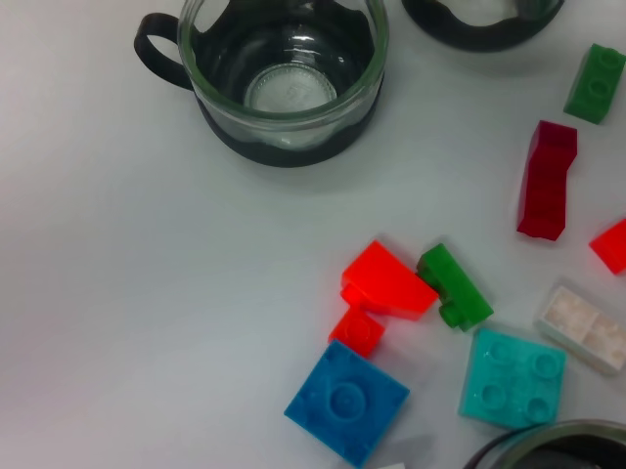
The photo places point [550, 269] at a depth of 9.1 inches.
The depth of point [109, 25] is 10.7 inches.
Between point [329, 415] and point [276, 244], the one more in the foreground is point [329, 415].
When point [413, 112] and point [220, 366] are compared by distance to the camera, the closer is point [220, 366].
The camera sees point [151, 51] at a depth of 9.6 inches.
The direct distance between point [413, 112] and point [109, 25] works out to 5.6 inches.
